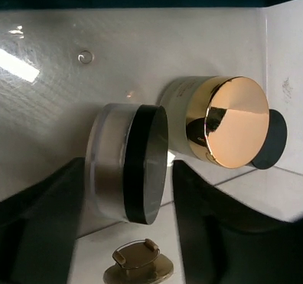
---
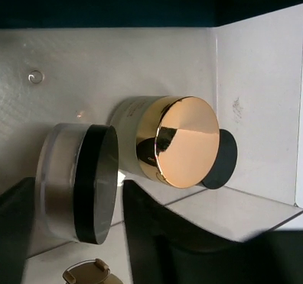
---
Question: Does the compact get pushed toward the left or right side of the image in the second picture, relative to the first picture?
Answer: left

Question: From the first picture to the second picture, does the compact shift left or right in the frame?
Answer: left

